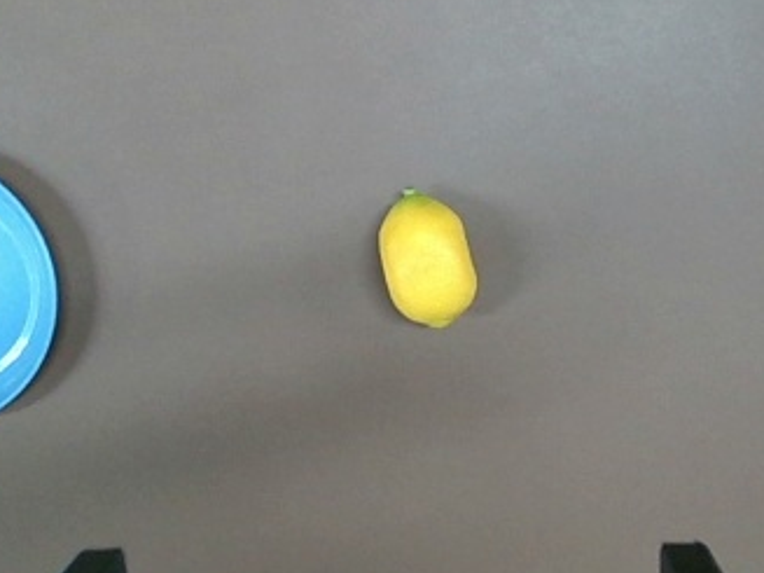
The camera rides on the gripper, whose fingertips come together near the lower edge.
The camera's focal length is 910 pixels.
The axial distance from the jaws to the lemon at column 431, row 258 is 397 mm.
